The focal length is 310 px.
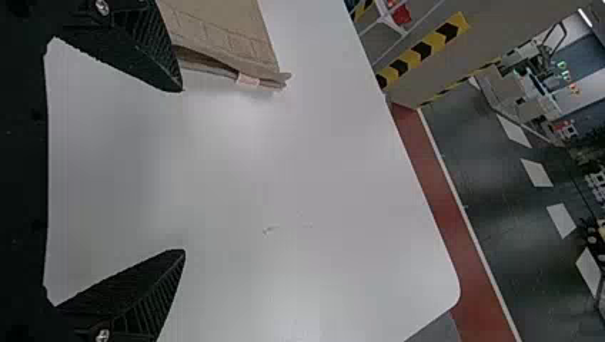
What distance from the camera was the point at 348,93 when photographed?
479mm

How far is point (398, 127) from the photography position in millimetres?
2620

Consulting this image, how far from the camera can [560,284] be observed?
3731 millimetres

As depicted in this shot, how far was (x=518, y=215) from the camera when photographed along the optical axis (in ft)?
12.648

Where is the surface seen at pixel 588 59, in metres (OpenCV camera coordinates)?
(7.974, -3.137, 8.720)

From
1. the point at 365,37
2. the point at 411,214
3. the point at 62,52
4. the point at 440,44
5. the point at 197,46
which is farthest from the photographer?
the point at 365,37

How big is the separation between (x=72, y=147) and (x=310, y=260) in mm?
206

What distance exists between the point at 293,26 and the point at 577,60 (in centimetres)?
1177.9

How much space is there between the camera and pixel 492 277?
2.553m

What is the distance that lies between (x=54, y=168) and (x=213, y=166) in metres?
0.106

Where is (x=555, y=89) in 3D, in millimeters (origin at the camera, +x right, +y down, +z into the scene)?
(7506, -2438, 9260)

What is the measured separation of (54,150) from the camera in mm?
191

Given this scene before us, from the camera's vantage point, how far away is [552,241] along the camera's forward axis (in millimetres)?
4455

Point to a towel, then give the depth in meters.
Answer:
(220, 33), 0.330 meters

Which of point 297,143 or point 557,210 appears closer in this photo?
point 297,143

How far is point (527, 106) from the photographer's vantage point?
6914 millimetres

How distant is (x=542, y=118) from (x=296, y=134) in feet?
35.638

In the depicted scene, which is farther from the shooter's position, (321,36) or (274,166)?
(321,36)
